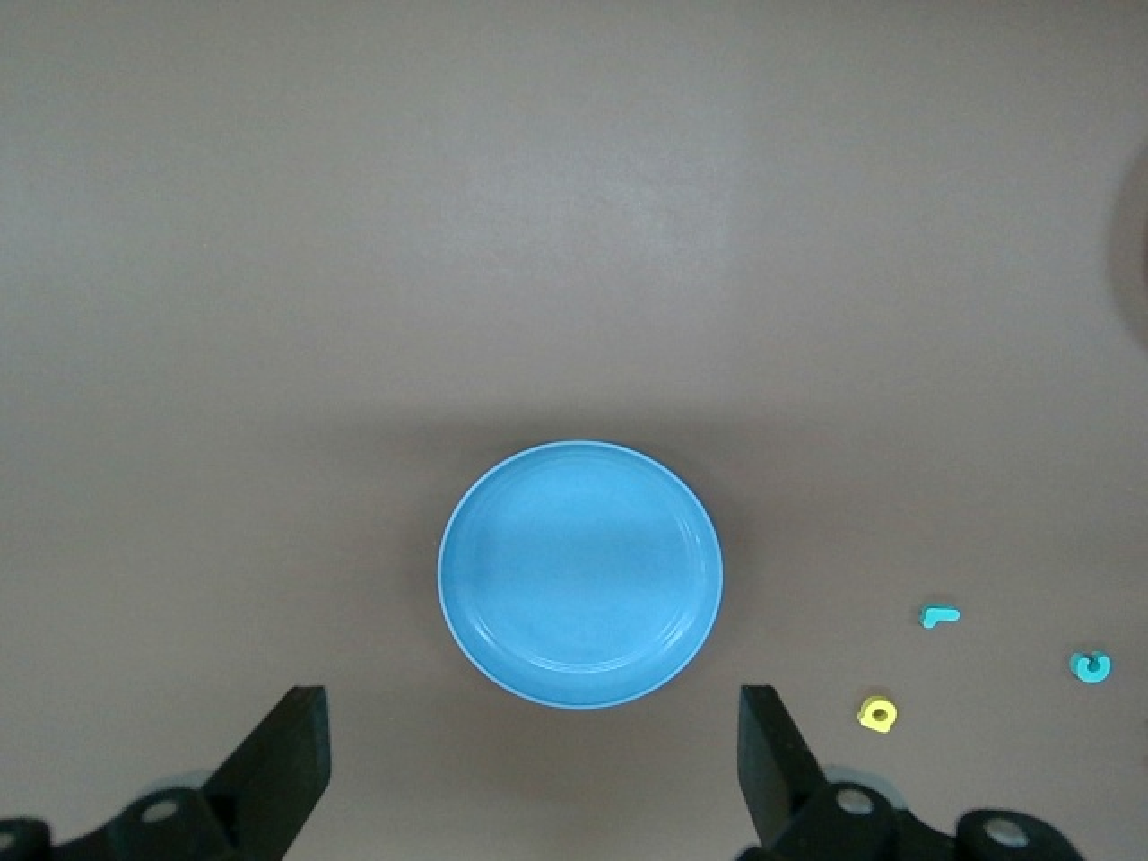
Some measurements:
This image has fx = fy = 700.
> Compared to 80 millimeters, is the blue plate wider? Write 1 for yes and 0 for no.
1
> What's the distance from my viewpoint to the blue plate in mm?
501
